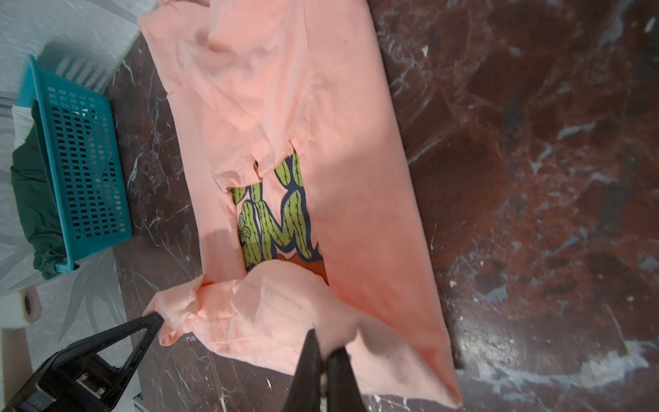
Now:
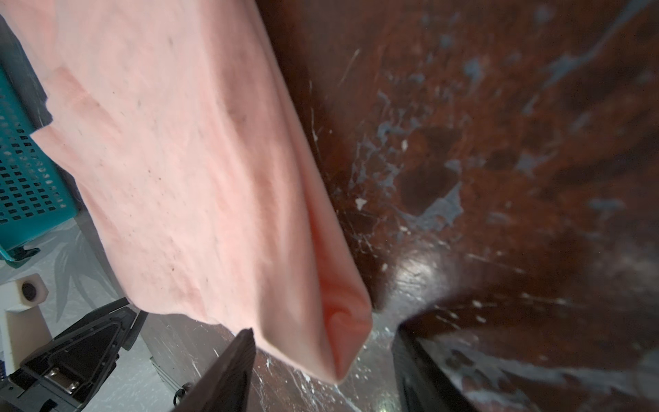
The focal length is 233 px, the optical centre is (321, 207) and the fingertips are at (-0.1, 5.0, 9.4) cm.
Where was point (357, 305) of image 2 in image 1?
[446, 350]
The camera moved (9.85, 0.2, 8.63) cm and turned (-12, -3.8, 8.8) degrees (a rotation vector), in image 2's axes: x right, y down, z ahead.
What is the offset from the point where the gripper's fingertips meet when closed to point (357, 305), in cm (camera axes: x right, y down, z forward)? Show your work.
In image 1: (446, 350)
Lens distortion: small
Corrected for the turn = (446, 350) rotated by (12, 3.8, -8.8) degrees = (470, 274)
Disparity in x = 470 − 357 = 113 px
Pixels from centre = 470 − 321 = 149 px
Depth = (focal length × move right − pixels from centre × move ahead) / disparity = (233 × 9.85 − 149 × 8.63) / 113 = (2295.05 − 1285.87) / 113 = 1009.18 / 113 = 8.9 cm
Right of the camera ≈ 1.4 cm
Down from the camera ≈ 3.5 cm
From the fingertips = (right, down, depth) − fingertips = (1.4, 3.5, 8.9) − (-0.1, 5.0, 9.4) = (1.5, -1.5, -0.5) cm
Would the fingertips close on that exact spot? maybe
